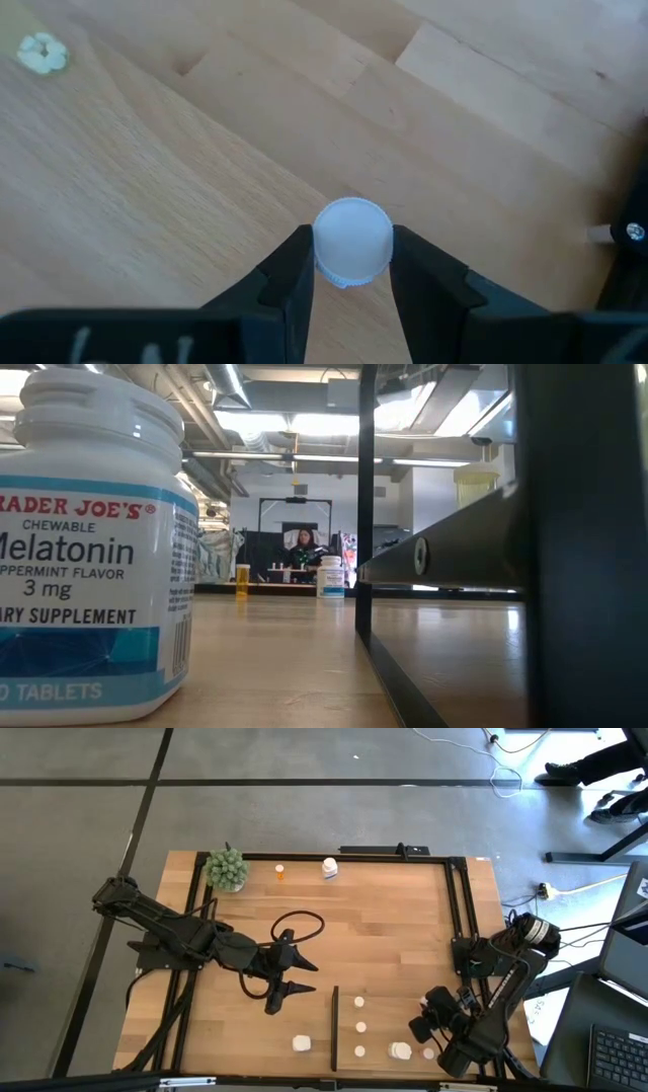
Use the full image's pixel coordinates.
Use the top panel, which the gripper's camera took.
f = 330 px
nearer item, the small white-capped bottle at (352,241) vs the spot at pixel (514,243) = The small white-capped bottle at (352,241)
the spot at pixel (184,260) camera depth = 15 centimetres
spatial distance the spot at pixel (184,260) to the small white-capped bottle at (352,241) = 9 centimetres
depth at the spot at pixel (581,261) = 19 centimetres
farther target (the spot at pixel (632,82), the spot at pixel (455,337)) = The spot at pixel (632,82)
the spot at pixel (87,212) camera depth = 15 centimetres
